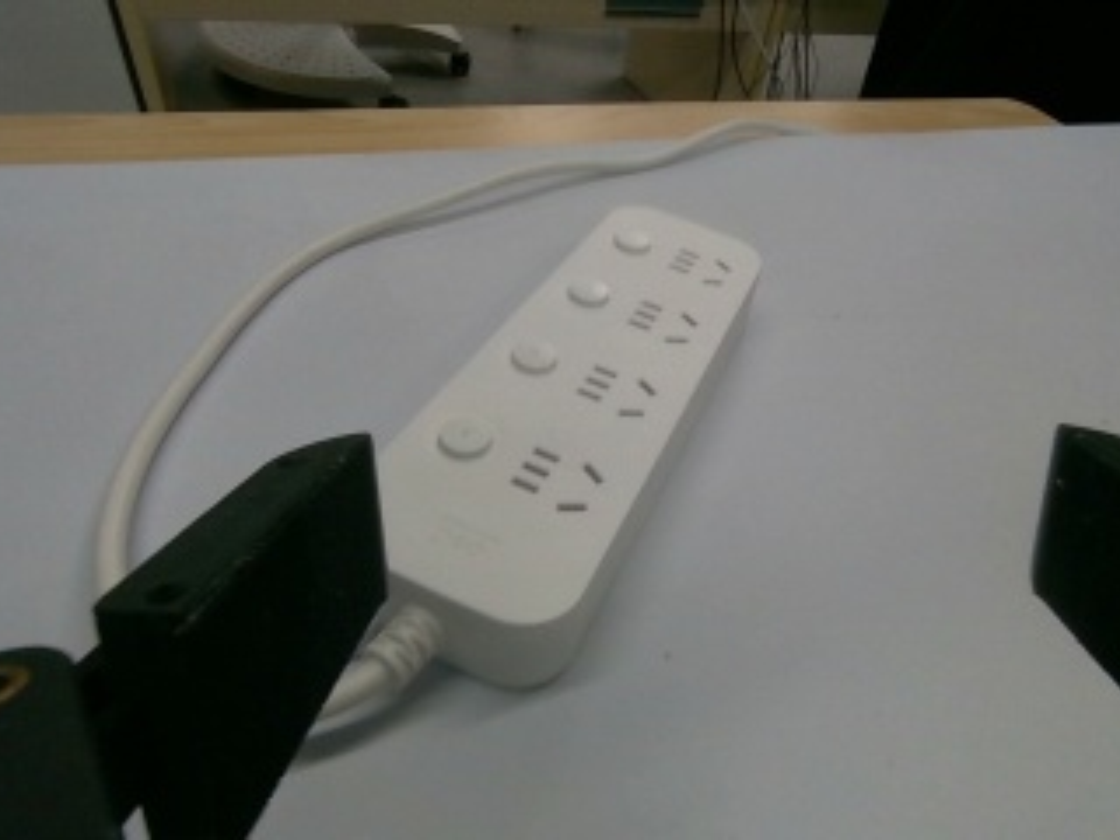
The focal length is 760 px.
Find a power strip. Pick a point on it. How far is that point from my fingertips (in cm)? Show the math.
Where the fingertips would meet: at (695, 470), depth ≈ 11.4 cm
Power strip: at (530, 460), depth ≈ 21.2 cm
Forward = object depth - fingertip depth = 21.2 - 11.4 = 9.8 cm
Right of the fingertips ≈ -3.8 cm
Down from the fingertips ≈ 0.4 cm
Distance = √(forward² + right² + down²) = √(9.8² + (-3.8)² + 0.4²) = 10.5 cm
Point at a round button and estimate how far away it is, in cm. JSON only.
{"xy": [463, 432], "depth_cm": 21.2}
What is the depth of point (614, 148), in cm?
42.8
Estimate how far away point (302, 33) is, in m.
1.671
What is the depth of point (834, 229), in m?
0.408
